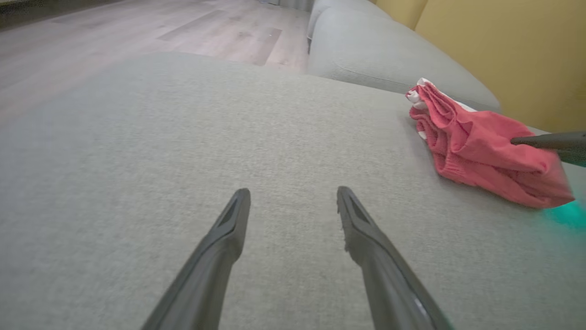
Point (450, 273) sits 167 mm from the camera.
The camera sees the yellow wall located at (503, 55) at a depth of 713 mm.
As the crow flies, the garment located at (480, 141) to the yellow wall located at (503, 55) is 827 mm.
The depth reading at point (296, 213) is 180 mm.
